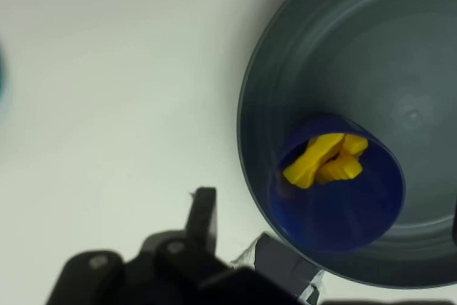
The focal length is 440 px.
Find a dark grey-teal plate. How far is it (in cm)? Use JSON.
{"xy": [446, 38], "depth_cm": 29.9}
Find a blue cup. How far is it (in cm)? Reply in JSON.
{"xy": [333, 216], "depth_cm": 28.3}
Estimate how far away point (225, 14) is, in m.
0.302
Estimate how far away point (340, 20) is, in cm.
29.1
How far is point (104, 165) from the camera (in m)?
0.343
